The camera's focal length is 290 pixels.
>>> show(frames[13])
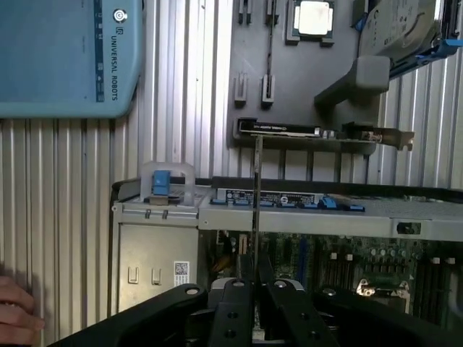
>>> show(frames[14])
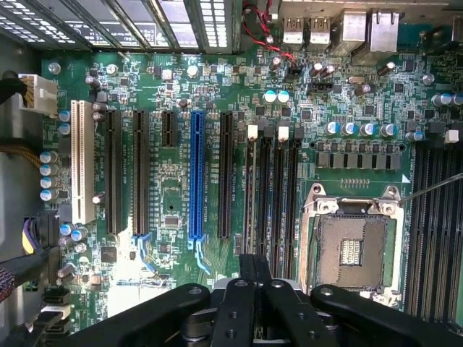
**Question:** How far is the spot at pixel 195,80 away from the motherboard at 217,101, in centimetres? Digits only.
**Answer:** 2.3

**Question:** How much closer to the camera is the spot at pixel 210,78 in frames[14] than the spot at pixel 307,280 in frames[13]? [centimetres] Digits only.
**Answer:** 18.2

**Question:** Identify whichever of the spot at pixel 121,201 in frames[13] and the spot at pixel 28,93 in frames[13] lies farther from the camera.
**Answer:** spot at pixel 28,93 in frames[13]

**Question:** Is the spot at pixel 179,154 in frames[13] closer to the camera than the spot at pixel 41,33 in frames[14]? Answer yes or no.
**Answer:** No

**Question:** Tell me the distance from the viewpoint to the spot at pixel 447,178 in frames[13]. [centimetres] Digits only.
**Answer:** 40.2

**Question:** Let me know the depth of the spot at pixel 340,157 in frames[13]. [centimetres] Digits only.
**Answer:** 40.2

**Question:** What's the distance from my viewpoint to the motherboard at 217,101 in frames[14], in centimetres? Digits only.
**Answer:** 20.7

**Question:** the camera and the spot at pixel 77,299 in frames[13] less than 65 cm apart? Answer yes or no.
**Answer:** Yes

